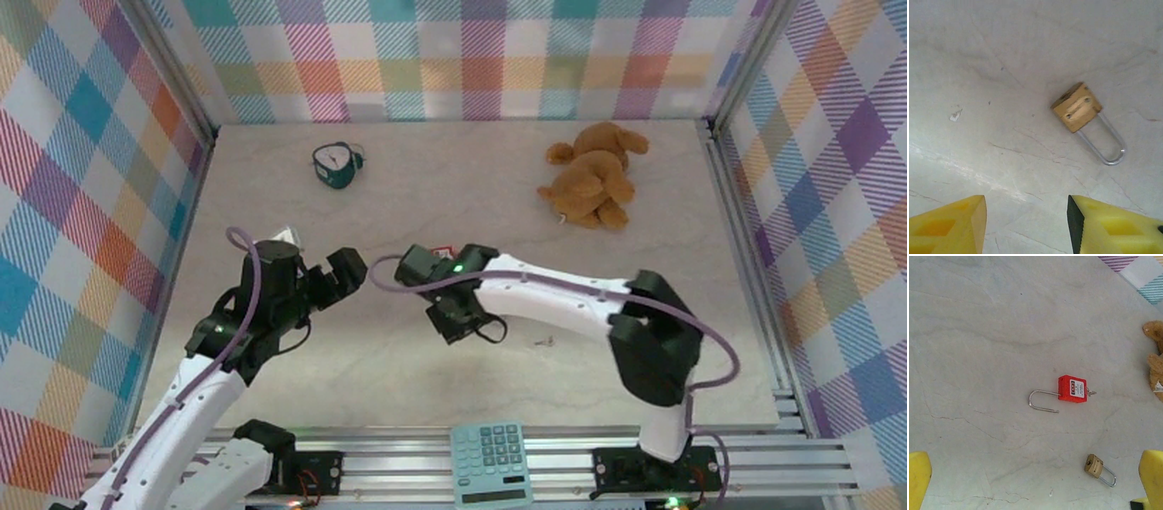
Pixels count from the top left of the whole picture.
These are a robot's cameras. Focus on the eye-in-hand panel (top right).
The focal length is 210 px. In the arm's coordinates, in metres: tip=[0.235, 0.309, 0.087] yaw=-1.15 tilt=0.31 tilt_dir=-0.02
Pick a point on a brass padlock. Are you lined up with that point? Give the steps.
Brass padlock: pixel (1076, 107)
Spot straight below the gripper: (1014, 155)
Error right in the image ≈ 0.044 m
Error up in the image ≈ 0.038 m
Image right, in the arm's axes = (cos(yaw), sin(yaw)) = (cos(-1.15), sin(-1.15)) = (0.408, -0.913)
Image up, in the arm's axes = (-sin(yaw), cos(yaw)) = (0.913, 0.408)
Move = error right × image right + error up × image up = 0.044 × (0.408, -0.913) + 0.038 × (0.913, 0.408) = (0.053, -0.025) m
Goal = tip + move = (0.235, 0.309) + (0.053, -0.025) = (0.288, 0.284) m
Distance to move = √(0.053² + (-0.025)²) = 0.059 m
Lined up (within 0.02 m)? 0.059 ≥ 0.02, so no
